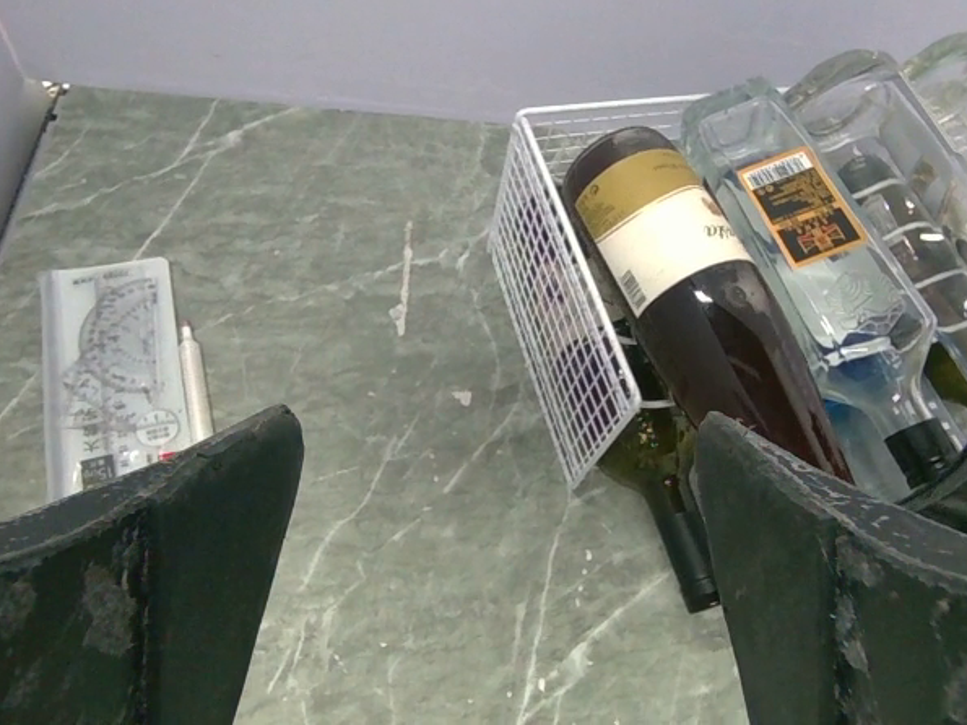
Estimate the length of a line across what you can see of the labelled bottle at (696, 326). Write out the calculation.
Actual span ≈ 6.8 cm
Opposite edges: (648, 355), (765, 285)
Span in the image = √((765 - 648)² + (355 - 285)²) = 136 px
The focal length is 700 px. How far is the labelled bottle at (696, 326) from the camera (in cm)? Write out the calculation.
Depth = focal length · actual span / span in the image = 700 · 6.8 / 136 = 35.0 cm
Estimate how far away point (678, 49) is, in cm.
58.2
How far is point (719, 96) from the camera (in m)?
0.441
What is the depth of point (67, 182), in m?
0.523
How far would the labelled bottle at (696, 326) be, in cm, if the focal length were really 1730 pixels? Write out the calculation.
Depth = focal length · actual span / span in the image = 1730 · 6.8 / 136 = 86.5 cm
